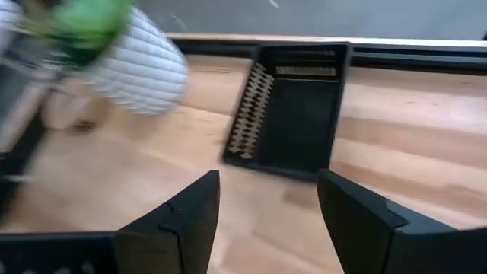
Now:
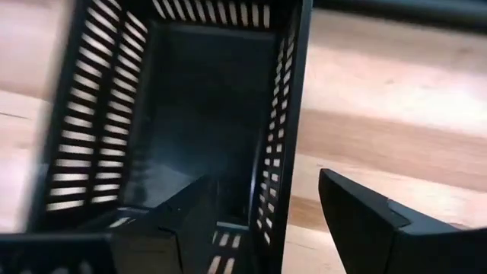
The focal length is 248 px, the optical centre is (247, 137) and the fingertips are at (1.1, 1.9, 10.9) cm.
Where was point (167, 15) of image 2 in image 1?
[284, 74]
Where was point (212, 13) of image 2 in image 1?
[306, 71]
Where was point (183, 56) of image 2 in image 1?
[290, 93]
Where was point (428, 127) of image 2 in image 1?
[436, 127]
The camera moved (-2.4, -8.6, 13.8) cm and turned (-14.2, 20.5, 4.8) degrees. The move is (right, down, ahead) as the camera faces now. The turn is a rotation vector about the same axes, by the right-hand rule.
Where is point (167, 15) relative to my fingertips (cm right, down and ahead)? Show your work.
In image 1: (284, 74)
Lens distortion: small
Corrected for the turn = (284, 74) rotated by (14.2, -20.5, -4.8) degrees = (184, 1)
Parallax in x = 184 - 167 = 17 px
Pixels from centre = 184 - 247 = -63 px
Depth = (focal length * move right - pixels from centre * move ahead) / parallax = (248 * (-2.4) - (-63) * 13.8) / 17 = (-595.2 - (-869.4)) / 17 = 274.2 / 17 = 16.1 cm
Right of the camera = (x - centre x) * depth / focal length = (167 - 247) * 16.1 / 248 = -5.2 cm
Down from the camera = (y - centre y) * depth / focal length = (15 - 137) * 16.1 / 248 = -7.9 cm
From the fingertips = (right, down, depth) - fingertips = (-5.2, -7.9, 16.1) - (1.1, 1.9, 10.9) = (-6.3, -9.8, 5.2) cm
Between the fingers? no
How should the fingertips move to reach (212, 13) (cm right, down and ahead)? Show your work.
In image 1: (306, 71)
Lens distortion: small
Corrected for the turn = (306, 71) rotated by (14.2, -20.5, -4.8) degrees = (208, -1)
Parallax in y = -1 - 13 = -14 px
Pixels from centre = -1 - 137 = -138 px
Depth = (focal length * move down - pixels from centre * move ahead) / parallax = (248 * (-8.6) - (-138) * 13.8) / (-14) = (-2132.8 - (-1904.4)) / (-14) = -228.4 / (-14) = 16.3 cm
Right of the camera = (x - centre x) * depth / focal length = (212 - 247) * 16.3 / 248 = -2.3 cm
Down from the camera = (y - centre y) * depth / focal length = (13 - 137) * 16.3 / 248 = -8.2 cm
From the fingertips = (right, down, depth) - fingertips = (-2.3, -8.2, 16.3) - (1.1, 1.9, 10.9) = (-3.4, -10.1, 5.4) cm
Between the fingers? no
